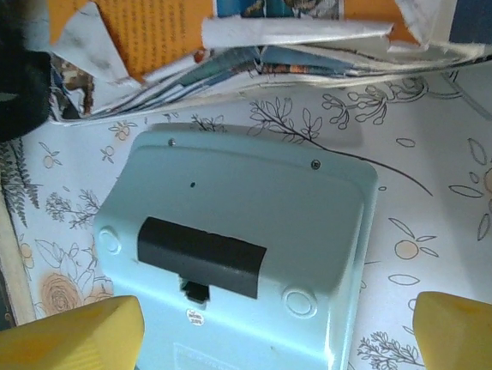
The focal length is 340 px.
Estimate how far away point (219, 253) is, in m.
0.122
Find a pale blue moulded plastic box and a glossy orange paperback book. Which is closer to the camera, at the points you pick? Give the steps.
Pale blue moulded plastic box: pixel (255, 233), depth ≈ 12.3 cm
Glossy orange paperback book: pixel (127, 10), depth ≈ 15.6 cm
Depths: 12.3 < 15.6
Closer: pale blue moulded plastic box
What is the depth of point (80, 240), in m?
0.200
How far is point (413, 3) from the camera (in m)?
0.094
